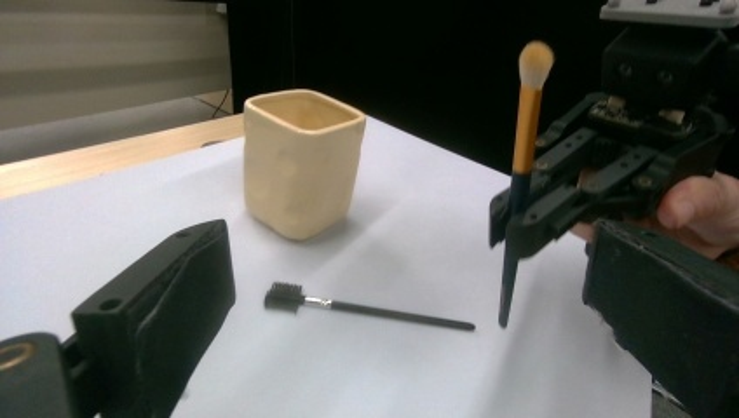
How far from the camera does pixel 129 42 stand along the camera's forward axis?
4.297 ft

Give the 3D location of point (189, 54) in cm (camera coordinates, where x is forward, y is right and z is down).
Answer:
(149.7, -72.0, -61.6)

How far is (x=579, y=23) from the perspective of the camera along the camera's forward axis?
0.805 meters

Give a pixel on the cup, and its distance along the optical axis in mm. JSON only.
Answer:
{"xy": [302, 161], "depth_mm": 291}

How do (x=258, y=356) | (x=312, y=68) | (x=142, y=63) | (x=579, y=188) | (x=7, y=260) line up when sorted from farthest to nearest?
(x=142, y=63) → (x=312, y=68) → (x=7, y=260) → (x=258, y=356) → (x=579, y=188)

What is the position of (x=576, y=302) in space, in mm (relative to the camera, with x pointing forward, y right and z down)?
(347, 190, 86)

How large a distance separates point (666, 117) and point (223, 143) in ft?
1.429

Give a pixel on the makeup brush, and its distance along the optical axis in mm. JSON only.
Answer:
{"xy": [523, 148], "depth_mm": 149}

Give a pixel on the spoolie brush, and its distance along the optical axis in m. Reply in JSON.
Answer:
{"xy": [366, 309], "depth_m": 0.288}

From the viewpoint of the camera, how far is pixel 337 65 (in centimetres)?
117.9

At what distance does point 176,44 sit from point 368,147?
128.7 centimetres

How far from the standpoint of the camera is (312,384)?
0.770 feet

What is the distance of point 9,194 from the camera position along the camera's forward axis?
350mm

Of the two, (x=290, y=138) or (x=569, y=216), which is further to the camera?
(x=290, y=138)

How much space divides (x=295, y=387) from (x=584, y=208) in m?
0.190

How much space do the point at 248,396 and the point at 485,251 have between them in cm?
26.1

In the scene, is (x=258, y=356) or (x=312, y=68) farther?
(x=312, y=68)

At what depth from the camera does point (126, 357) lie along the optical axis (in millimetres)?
55

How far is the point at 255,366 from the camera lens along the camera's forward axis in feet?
0.777

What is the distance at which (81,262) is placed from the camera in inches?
10.93
